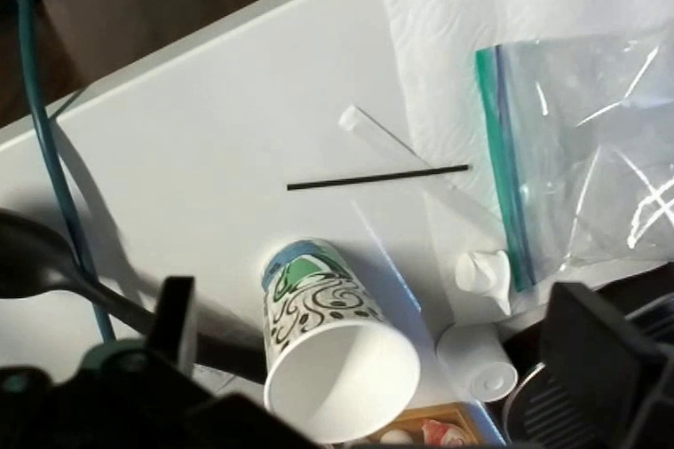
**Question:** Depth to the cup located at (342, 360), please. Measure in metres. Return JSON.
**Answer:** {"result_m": 0.415}

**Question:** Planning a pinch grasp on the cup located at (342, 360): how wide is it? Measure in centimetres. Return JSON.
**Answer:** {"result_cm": 8.0}

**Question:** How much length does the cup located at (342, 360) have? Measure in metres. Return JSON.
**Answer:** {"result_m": 0.115}

